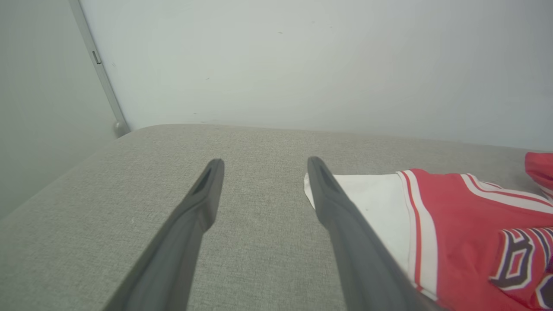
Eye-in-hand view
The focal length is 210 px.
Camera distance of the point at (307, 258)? Estimated at 7.4 inches.
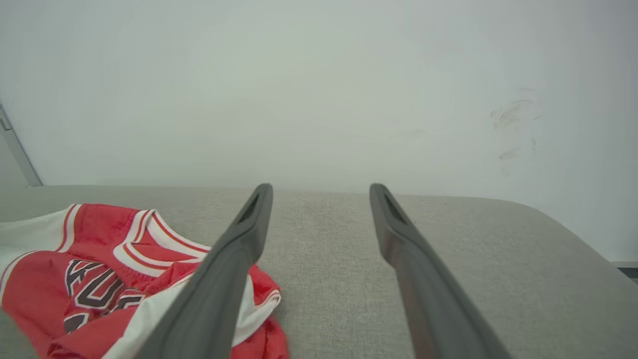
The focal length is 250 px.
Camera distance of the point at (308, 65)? Estimated at 21.0 inches.
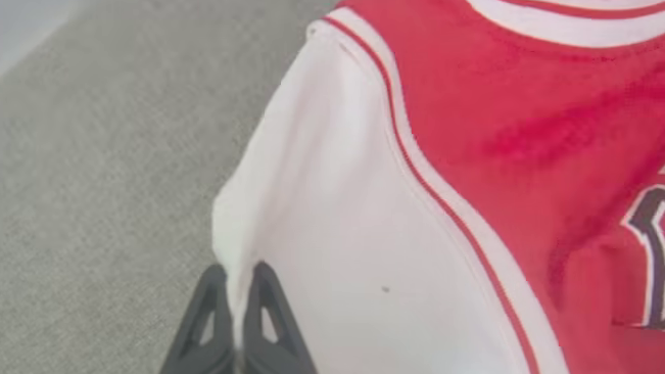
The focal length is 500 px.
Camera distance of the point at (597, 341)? Estimated at 7.1 inches.
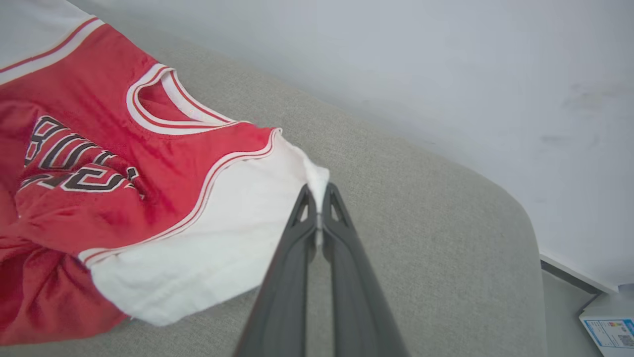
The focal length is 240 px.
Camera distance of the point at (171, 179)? Estimated at 8.6 inches.
